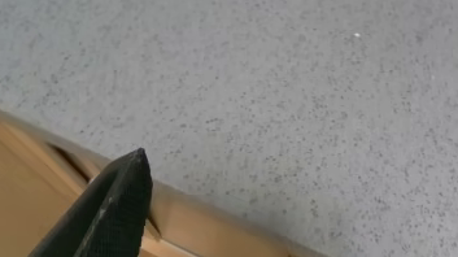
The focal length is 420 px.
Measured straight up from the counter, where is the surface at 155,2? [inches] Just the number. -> 0.0
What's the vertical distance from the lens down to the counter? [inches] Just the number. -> 14.4
